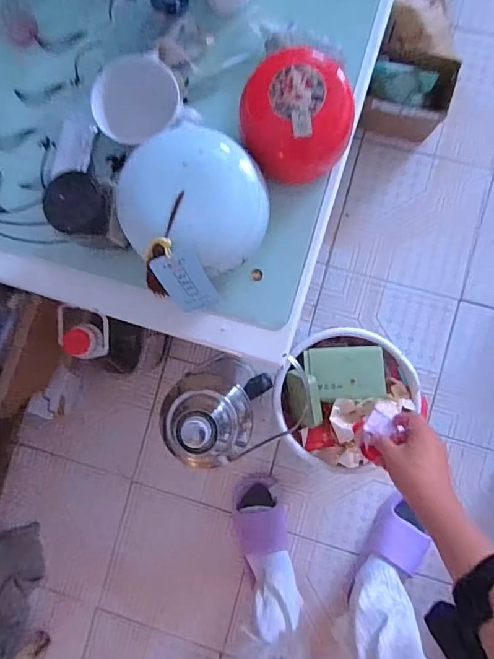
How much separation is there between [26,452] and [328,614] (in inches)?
29.49

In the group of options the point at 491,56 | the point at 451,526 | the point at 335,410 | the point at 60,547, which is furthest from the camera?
the point at 60,547

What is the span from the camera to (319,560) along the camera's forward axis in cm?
97.9

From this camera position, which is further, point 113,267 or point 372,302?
point 372,302

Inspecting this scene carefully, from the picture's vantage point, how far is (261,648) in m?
0.453

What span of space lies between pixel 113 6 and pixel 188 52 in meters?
0.135

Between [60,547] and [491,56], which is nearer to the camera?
[491,56]

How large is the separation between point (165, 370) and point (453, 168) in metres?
0.781

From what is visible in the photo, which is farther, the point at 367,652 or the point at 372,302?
the point at 372,302

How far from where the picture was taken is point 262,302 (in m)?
0.575

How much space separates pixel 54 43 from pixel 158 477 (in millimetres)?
860

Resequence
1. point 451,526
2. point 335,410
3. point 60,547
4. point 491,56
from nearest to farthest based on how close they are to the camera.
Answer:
point 451,526, point 335,410, point 491,56, point 60,547

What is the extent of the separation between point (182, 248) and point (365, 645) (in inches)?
28.84

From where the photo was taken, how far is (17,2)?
565 millimetres

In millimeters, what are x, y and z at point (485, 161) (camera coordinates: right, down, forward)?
(512, -360, 928)

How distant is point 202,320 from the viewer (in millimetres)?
582

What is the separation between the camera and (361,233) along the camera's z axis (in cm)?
96.4

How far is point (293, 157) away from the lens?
1.714ft

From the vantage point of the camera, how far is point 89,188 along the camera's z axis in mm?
484

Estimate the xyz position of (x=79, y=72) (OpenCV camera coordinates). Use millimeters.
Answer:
(-230, -354, 582)

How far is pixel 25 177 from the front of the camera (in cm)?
59.1

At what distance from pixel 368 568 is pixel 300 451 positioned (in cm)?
36.5

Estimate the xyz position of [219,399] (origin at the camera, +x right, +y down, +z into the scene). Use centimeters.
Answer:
(-4.3, 10.7, 69.6)
